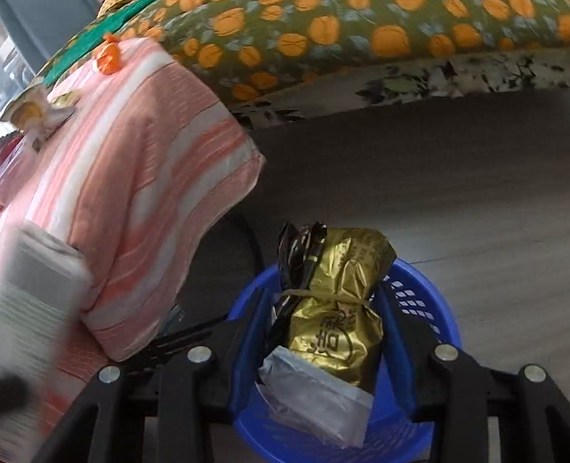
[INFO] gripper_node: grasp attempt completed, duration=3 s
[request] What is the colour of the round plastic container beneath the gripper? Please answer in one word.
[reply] Blue
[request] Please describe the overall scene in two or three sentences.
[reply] A black gripper is positioned above a round plastic basket on the floor, with a crumpled, shiny packet between its fingers. A striped cloth hangs down at the left with several small items on top of it, and a patterned fabric with orange spots extends across the top of the view.
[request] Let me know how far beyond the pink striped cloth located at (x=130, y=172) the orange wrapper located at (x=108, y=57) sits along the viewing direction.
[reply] approximately 2 inches
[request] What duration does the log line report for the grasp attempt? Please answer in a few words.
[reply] 3 seconds
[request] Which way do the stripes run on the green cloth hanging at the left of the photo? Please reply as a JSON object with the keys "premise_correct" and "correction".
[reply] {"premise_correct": false, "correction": "The striped cloth hanging at the left is pink and white, not green."}
